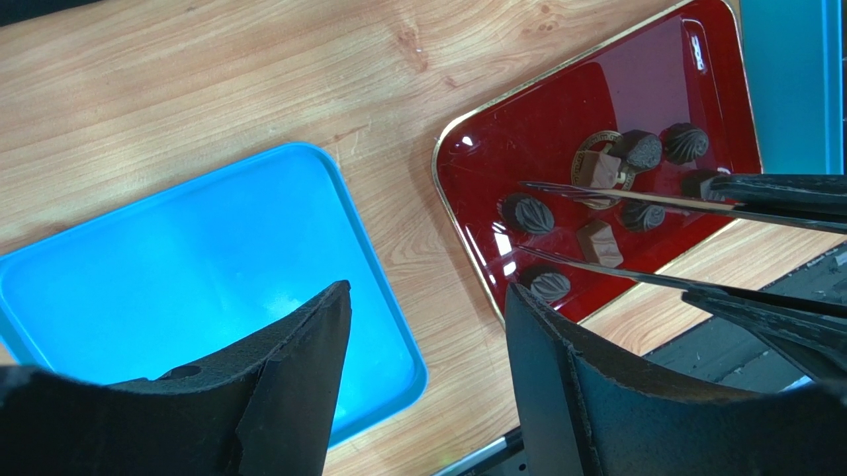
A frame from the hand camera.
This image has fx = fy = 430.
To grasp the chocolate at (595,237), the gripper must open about 2.3 centimeters.
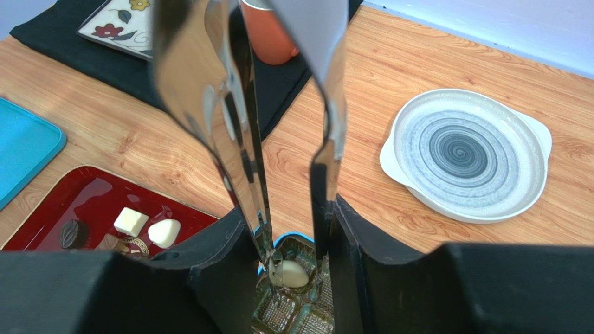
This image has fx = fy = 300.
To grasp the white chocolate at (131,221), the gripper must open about 2.9 centimeters.
